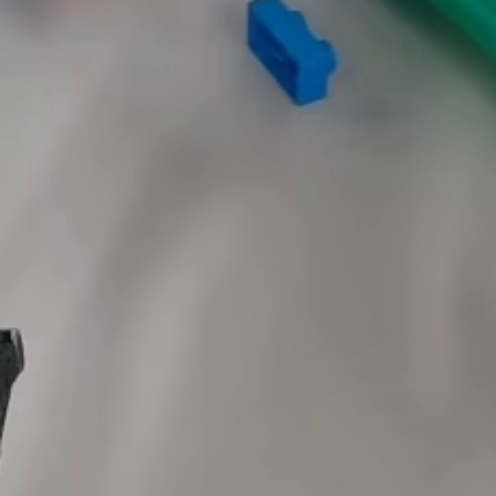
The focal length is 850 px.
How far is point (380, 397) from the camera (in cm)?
17.7
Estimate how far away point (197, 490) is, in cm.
16.4
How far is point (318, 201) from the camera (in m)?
0.211
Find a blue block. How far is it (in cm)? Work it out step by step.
Location: (298, 59)
Endpoints: (268, 68), (308, 29)
Apparent size = √((308 − 268)² + (68 − 29)²) = 56 px
True size ≈ 1.5 cm
Distance from the camera = focal length × true size / apparent size = 850 × 1.5 / 56 = 22.8 cm
